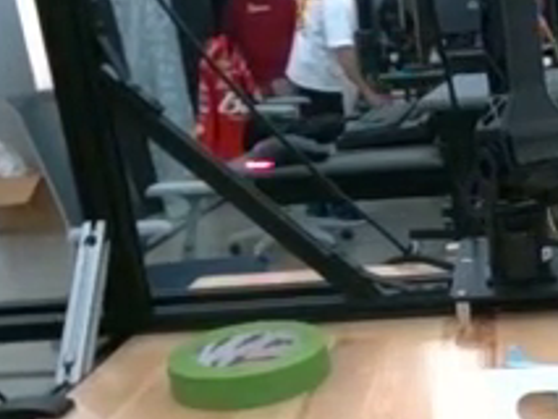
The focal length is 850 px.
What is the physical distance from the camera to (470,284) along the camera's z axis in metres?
0.753

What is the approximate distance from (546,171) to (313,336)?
23.6cm

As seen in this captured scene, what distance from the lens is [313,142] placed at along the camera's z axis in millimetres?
1383

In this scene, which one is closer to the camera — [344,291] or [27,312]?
[344,291]

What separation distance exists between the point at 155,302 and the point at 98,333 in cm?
6.2

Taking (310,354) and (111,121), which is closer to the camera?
(310,354)

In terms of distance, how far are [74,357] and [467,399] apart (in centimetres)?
41.6

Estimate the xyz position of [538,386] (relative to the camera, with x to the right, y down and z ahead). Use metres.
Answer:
(0.127, 0.086, 0.400)

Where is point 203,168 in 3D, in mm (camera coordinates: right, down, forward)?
(-60, -33, 777)

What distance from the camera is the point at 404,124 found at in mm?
1344

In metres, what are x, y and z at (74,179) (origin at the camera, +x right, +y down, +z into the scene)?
(-0.168, -0.023, 0.800)

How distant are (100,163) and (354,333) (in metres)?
0.263

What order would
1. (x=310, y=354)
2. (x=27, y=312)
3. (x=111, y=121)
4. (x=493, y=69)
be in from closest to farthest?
(x=310, y=354) < (x=493, y=69) < (x=111, y=121) < (x=27, y=312)

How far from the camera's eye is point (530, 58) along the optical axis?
691mm

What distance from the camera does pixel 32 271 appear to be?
3.866m

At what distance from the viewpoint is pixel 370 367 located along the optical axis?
0.651m

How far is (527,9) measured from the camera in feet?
2.247

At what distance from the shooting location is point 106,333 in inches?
32.05

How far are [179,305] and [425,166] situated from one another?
511 millimetres

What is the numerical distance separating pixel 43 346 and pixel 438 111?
0.596 metres

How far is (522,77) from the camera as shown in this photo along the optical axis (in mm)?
692

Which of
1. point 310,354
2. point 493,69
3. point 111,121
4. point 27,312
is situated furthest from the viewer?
point 27,312
